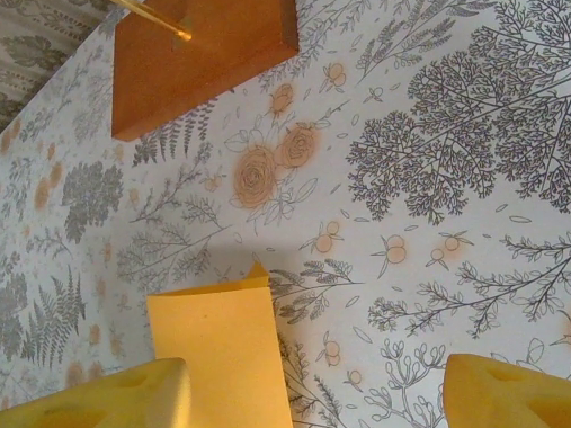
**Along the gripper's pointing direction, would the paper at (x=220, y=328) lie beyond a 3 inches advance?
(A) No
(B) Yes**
(B)

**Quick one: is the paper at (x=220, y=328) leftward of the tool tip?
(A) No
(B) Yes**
(B)

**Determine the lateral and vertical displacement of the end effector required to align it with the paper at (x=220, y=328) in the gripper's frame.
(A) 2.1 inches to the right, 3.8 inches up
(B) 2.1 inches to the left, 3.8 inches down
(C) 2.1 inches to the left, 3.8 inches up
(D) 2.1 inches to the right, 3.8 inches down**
(B)

